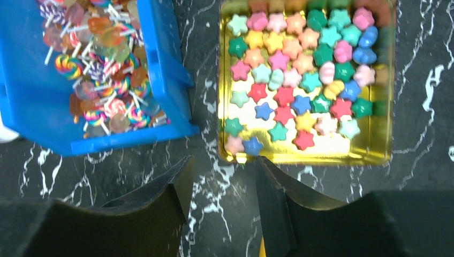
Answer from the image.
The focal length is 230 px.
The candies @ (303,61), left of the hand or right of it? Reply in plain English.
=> Right, I think.
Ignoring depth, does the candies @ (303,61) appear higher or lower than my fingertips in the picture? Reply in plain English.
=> In the picture, the candies @ (303,61) appears higher than the fingertips.
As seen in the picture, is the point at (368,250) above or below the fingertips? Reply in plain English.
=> The point at (368,250) appears below the fingertips in the picture.
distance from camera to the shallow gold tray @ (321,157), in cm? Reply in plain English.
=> I'd estimate 27.3 cm.
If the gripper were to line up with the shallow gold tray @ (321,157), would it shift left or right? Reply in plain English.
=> Right, as far as I can tell.
